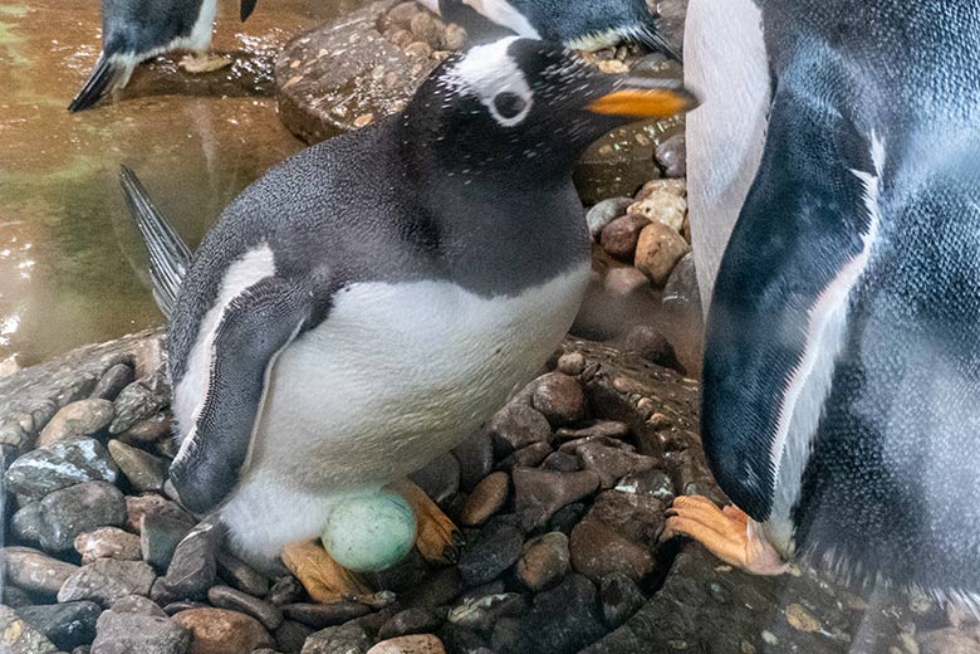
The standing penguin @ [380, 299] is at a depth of 40 inches.
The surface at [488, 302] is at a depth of 40 inches.
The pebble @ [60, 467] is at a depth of 45 inches.
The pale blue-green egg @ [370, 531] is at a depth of 43 inches.
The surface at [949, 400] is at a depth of 36 inches.
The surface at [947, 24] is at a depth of 36 inches.
